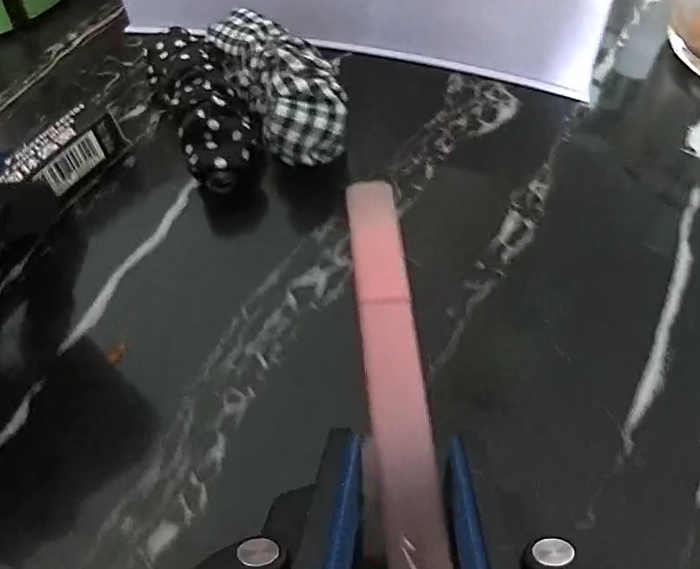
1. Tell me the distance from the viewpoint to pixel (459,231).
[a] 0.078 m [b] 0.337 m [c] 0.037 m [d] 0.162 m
d
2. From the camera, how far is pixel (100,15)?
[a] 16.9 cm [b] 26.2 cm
b
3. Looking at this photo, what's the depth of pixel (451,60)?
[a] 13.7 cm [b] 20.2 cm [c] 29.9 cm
b
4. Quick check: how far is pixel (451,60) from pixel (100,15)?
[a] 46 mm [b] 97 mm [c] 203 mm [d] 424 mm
c
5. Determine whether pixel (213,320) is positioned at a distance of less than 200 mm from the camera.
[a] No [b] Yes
b
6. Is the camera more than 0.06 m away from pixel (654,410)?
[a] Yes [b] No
a
